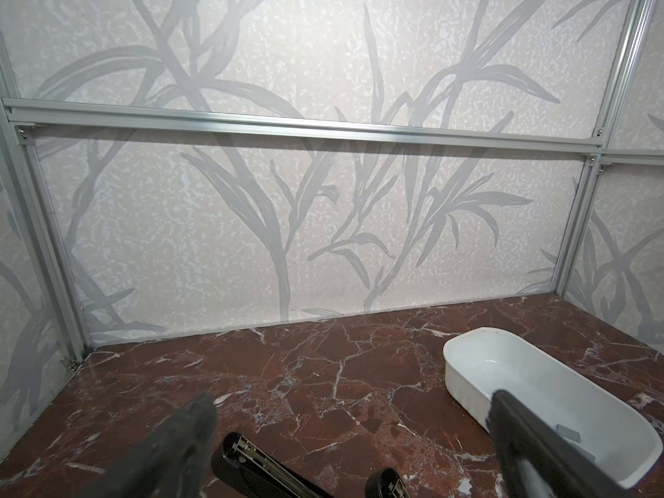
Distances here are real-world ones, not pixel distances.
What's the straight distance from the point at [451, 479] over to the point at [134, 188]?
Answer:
Somewhere around 65.3 cm.
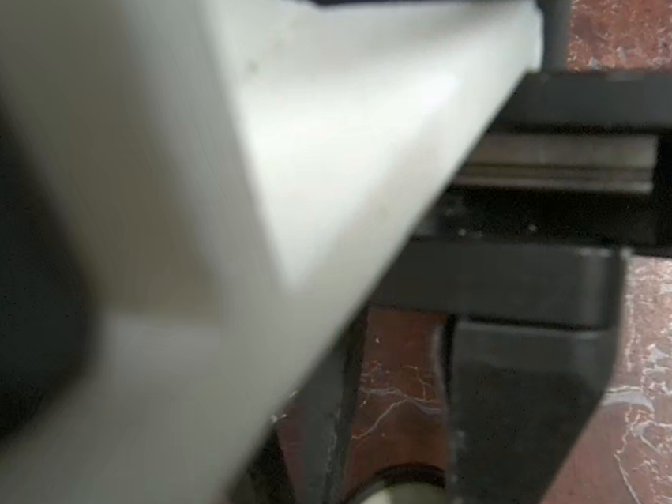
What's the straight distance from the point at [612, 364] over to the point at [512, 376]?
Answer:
Somewhere around 1.3 cm.
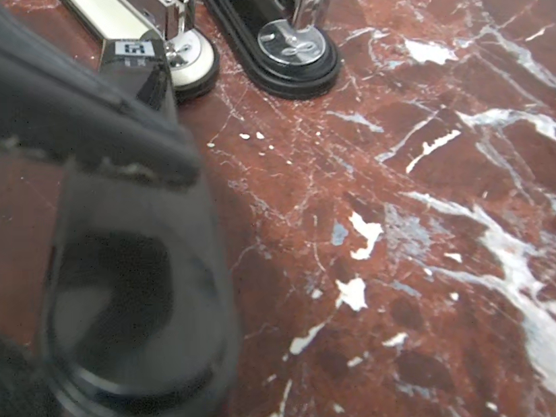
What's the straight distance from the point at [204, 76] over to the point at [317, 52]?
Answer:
Somewhere around 5.0 cm.
